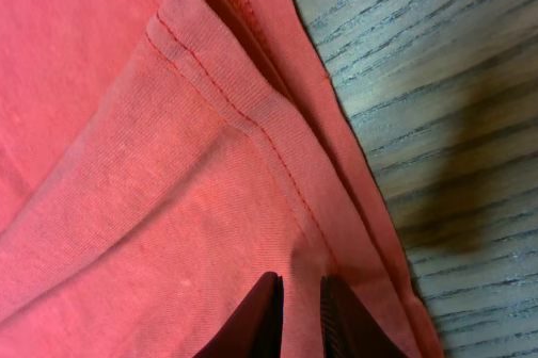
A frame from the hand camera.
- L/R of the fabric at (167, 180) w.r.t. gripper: Left
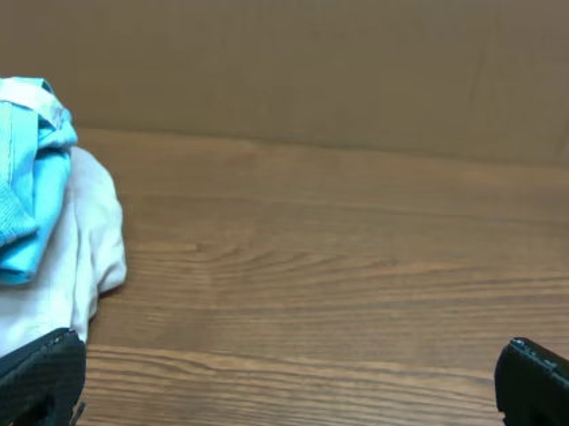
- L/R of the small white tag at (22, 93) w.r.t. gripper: Left
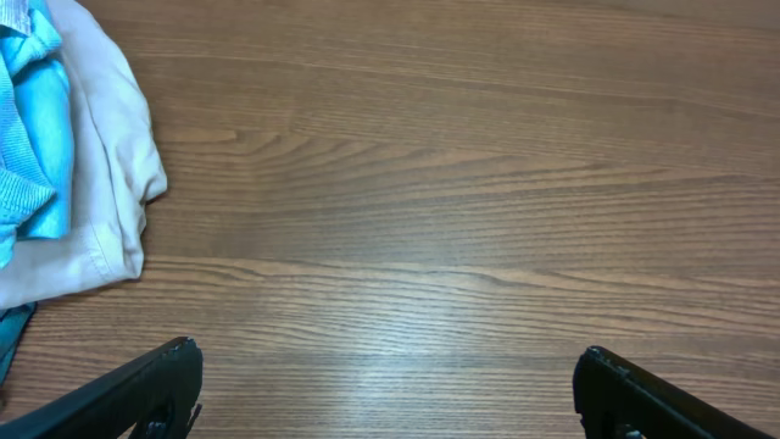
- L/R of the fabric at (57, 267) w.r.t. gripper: Left
